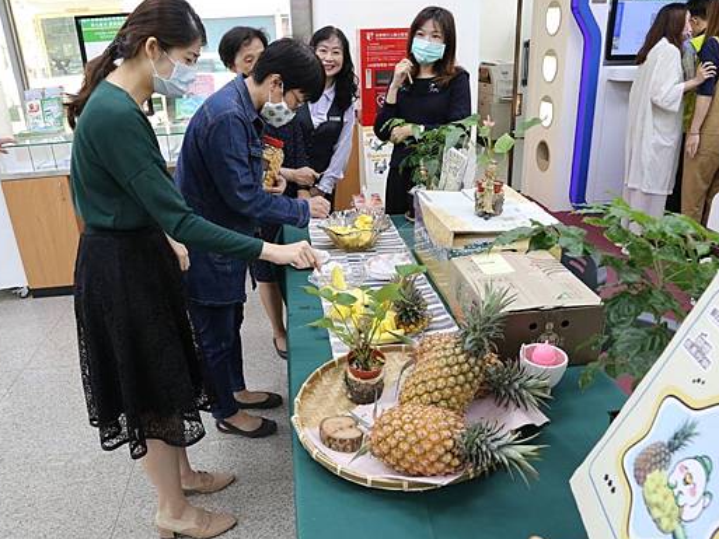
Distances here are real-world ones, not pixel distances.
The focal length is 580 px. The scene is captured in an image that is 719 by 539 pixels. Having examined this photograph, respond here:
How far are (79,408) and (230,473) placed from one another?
0.89 meters

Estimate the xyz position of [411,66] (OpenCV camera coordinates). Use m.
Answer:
(0.24, -0.95, 2.72)

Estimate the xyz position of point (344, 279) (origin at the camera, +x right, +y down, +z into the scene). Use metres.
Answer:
(-0.05, 0.03, 1.80)

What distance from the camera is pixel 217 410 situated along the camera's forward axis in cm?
218

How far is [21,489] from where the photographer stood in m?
2.10

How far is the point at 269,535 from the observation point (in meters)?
1.87

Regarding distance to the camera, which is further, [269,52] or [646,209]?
[646,209]

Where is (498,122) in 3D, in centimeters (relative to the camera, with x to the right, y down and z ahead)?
(161, -170, 676)

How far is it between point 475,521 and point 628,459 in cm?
33

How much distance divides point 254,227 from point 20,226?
7.53 ft

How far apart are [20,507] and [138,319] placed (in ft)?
3.45

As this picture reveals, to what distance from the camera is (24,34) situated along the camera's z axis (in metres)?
3.96

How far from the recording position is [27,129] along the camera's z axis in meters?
3.67

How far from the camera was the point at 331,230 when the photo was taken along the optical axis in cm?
206

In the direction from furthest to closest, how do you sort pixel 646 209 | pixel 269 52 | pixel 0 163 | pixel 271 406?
pixel 646 209, pixel 0 163, pixel 271 406, pixel 269 52

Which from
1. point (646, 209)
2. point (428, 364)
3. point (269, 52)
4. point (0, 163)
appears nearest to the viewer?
point (428, 364)

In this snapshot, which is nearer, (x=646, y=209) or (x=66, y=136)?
(x=66, y=136)

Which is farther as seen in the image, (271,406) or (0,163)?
(0,163)

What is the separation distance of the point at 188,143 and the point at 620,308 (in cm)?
133

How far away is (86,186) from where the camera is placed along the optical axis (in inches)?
55.7

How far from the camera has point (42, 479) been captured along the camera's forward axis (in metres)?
2.15

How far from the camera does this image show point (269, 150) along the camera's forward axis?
2.26 metres

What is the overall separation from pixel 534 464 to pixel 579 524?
145 millimetres
